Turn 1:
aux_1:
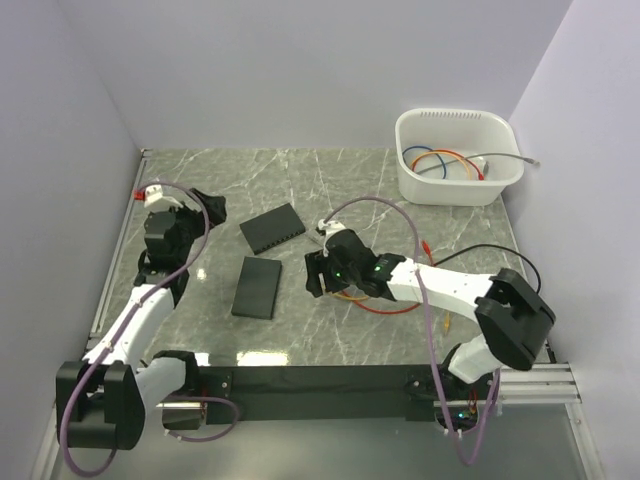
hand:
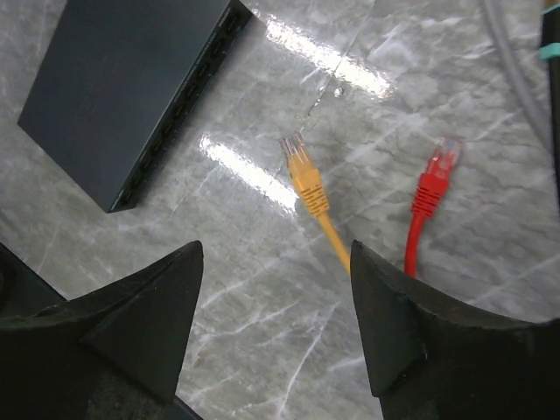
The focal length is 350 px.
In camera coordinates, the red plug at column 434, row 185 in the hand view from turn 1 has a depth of 7.0 inches.
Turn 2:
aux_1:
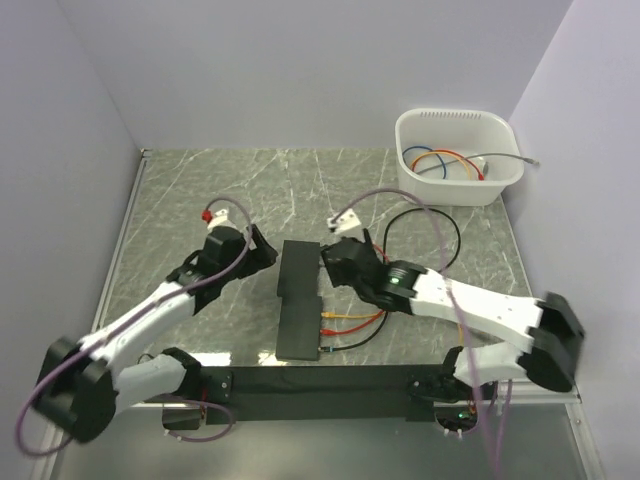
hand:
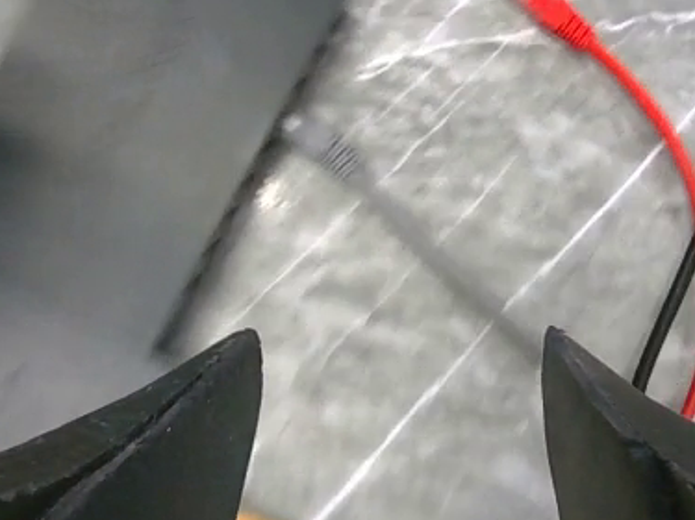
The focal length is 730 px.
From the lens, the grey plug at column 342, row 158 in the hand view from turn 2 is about 11.8 inches away.
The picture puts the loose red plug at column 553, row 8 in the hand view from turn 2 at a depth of 11.6 inches.
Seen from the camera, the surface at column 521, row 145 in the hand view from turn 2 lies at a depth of 11.9 inches.
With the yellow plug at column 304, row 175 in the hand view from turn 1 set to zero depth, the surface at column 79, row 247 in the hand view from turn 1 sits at 4.1 inches.
